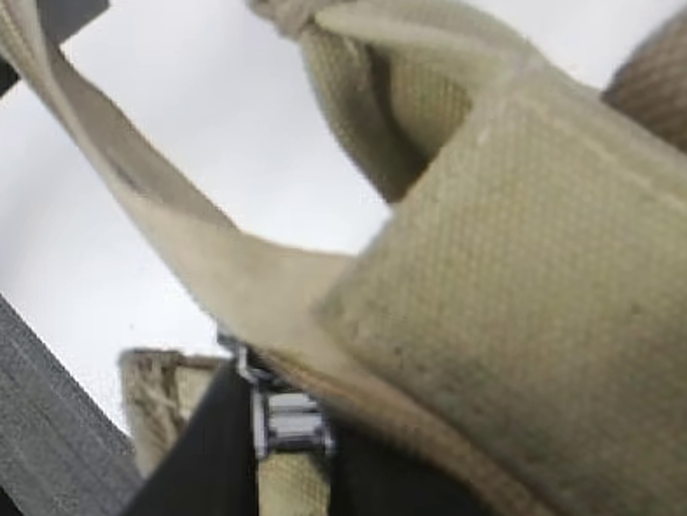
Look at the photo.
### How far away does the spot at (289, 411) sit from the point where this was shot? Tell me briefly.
3.9 in from the camera.

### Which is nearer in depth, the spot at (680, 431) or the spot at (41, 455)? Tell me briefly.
The spot at (680, 431), I think.

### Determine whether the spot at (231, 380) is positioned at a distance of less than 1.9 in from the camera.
No

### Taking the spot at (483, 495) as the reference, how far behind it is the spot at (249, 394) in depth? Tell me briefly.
0.9 in behind.

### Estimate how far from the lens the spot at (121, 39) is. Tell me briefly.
14.7 in.

